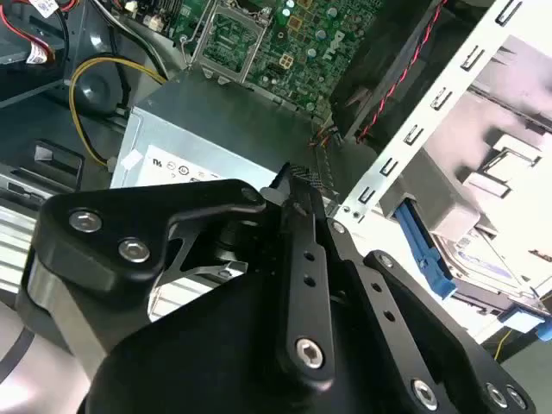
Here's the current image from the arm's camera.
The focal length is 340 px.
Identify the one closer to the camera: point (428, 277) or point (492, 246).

point (428, 277)

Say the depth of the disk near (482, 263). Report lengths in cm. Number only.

30.2

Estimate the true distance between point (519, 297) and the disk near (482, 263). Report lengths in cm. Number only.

3.7

